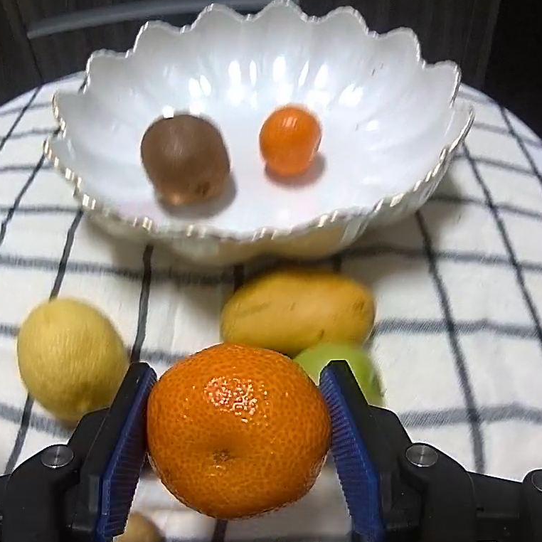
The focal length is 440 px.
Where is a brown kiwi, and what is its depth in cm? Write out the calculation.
Position in the image: (185, 157)
Edge pixels: (145, 169), (226, 149)
Span in pixels = √((226 - 145)² + (169 - 149)²) = 83 px
Real span ≈ 5.1 cm
Depth = focal length · real span / span in pixels = 440 · 5.1 / 83 = 27.0 cm
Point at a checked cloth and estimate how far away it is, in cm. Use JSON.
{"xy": [505, 363], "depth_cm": 20.2}
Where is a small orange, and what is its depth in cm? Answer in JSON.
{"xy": [236, 420], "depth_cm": 9.3}
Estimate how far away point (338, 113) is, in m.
0.342
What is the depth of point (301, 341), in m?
0.199
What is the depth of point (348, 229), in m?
0.196
